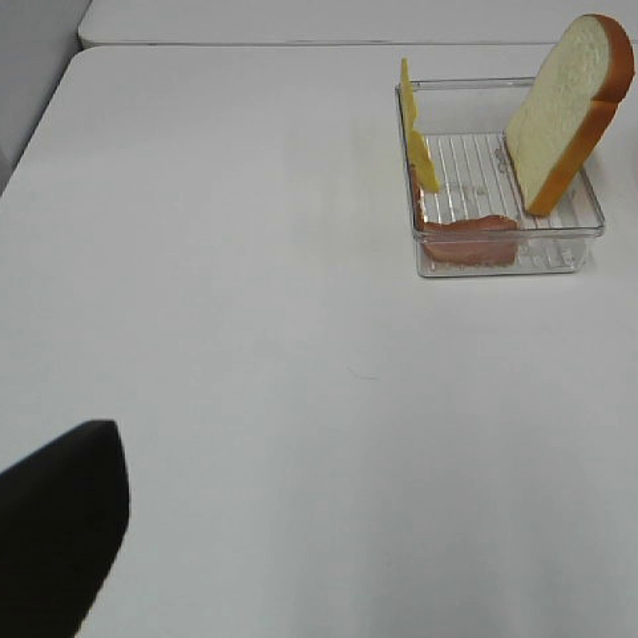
- hand-cam up/down offset from the gripper's centerline to the bread slice at [582, 83]: up by 44 mm
